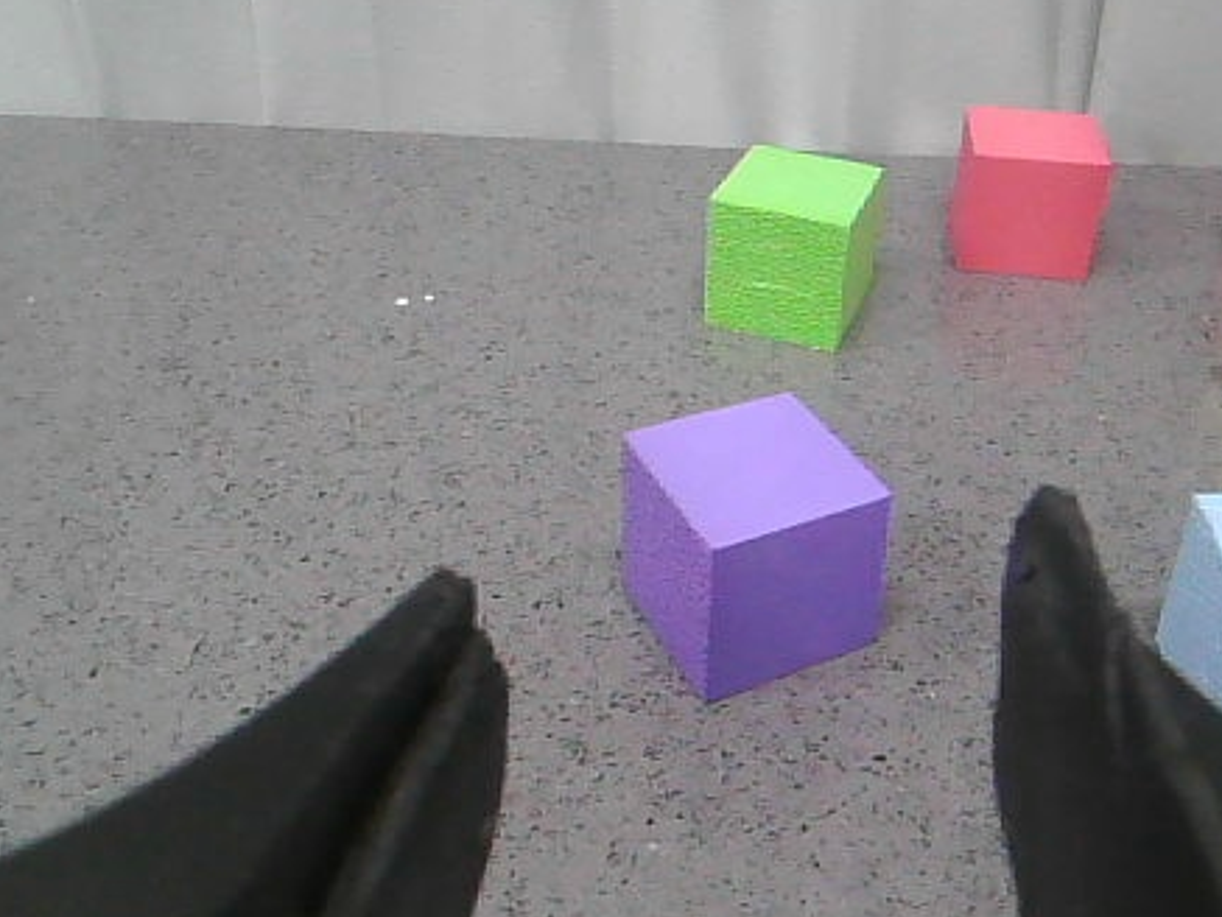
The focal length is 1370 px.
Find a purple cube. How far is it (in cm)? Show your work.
Pixel: (759, 521)
Edge pixels: (726, 410), (791, 670)
Size in pixels = sqrt((791 - 726)^2 + (670 - 410)^2) = 268 px
Actual size ≈ 8.1 cm
Distance from the camera = focal length * actual size / size in pixels = 1370 * 8.1 / 268 = 41.4 cm
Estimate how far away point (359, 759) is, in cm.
8.4
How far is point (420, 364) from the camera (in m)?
0.549
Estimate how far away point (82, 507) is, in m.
0.462
